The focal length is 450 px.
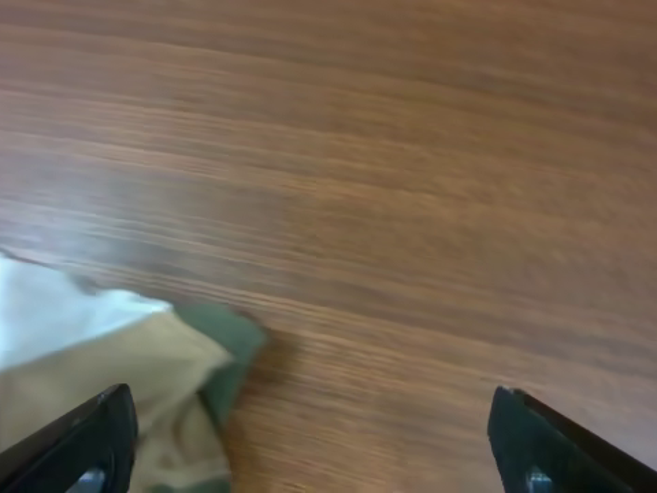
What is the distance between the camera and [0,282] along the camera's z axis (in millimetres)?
221

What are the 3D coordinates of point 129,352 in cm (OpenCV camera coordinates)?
(-9.4, 5.0, 20.8)

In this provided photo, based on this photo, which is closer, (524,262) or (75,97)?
(524,262)

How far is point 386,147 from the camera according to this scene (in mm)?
235

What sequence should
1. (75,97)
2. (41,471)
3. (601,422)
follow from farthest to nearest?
(75,97)
(601,422)
(41,471)

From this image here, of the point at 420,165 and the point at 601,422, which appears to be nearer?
the point at 601,422

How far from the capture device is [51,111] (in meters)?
0.249

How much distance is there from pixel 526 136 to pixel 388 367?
0.460ft

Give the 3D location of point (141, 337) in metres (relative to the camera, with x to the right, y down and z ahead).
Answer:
(-0.087, 0.042, 0.206)

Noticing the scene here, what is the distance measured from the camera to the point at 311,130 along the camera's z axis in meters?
0.239

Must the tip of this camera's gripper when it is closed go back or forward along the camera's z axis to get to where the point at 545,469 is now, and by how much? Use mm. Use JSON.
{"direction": "back", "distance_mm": 20}

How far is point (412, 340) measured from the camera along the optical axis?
0.206 m

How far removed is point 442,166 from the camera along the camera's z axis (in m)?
0.230

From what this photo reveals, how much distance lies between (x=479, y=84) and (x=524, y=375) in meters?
0.154

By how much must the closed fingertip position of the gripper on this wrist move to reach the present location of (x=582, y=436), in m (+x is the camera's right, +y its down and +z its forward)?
(0.042, -0.004, -0.024)

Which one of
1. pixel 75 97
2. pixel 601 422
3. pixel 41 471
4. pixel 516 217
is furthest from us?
pixel 75 97

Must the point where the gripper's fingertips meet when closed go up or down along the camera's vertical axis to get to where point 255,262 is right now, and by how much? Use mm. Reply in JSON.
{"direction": "up", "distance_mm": 27}

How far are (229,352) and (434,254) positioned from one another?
107 millimetres

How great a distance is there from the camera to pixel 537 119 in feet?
0.775

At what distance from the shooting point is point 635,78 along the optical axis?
24.1 centimetres

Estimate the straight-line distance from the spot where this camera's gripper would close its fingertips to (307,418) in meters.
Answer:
0.111

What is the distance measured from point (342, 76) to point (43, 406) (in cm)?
22.5

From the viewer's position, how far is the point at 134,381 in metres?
0.202

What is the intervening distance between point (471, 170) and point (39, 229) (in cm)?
22.7

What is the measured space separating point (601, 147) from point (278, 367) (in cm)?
19.8

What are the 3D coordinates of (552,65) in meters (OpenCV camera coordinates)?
(0.124, -0.101, 0.246)

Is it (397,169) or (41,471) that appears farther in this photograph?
(397,169)
